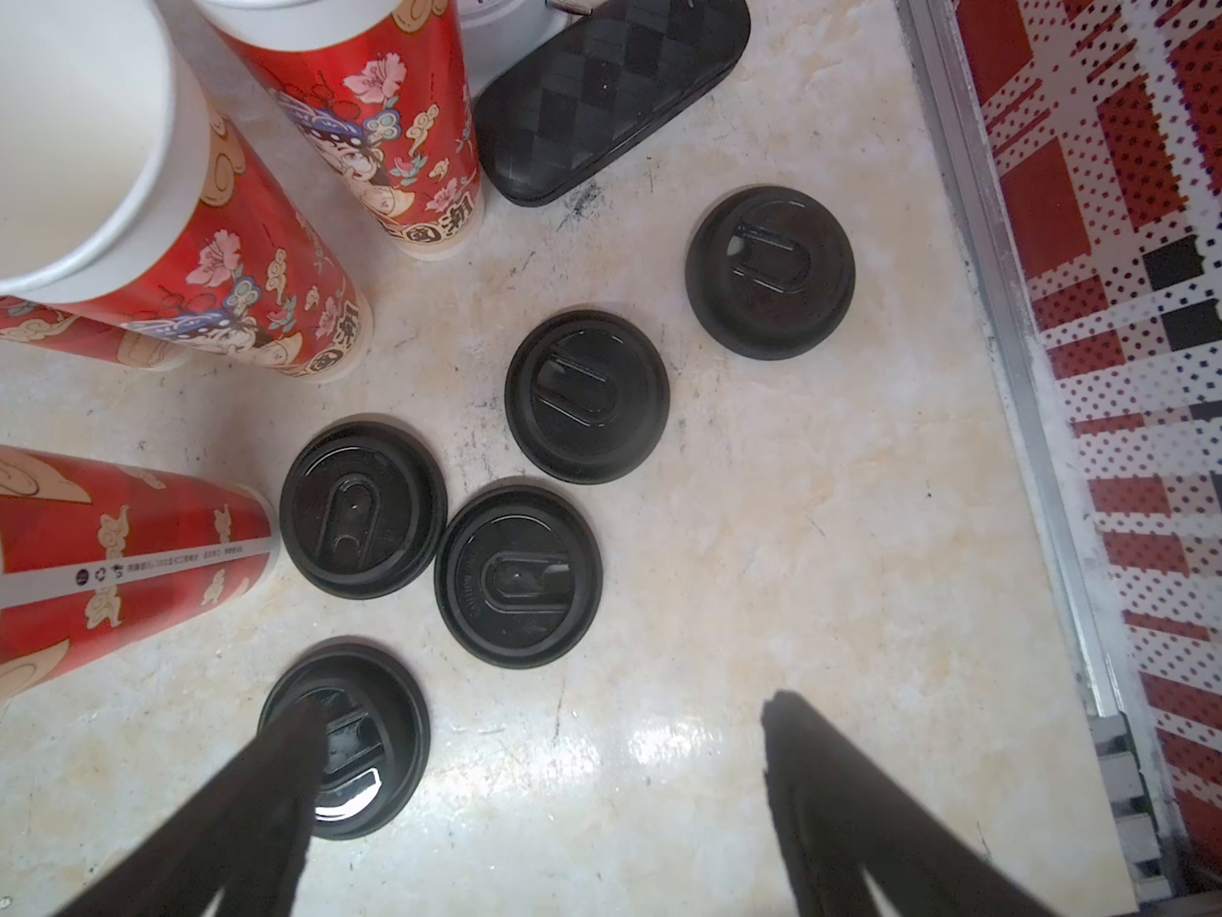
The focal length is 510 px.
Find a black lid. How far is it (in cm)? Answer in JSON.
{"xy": [771, 259], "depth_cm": 27.3}
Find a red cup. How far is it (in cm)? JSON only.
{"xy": [358, 65], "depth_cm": 15.2}
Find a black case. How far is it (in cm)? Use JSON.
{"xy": [607, 81], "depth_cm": 26.5}
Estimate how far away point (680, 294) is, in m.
0.291
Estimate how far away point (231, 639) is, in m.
0.280
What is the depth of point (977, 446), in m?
0.277
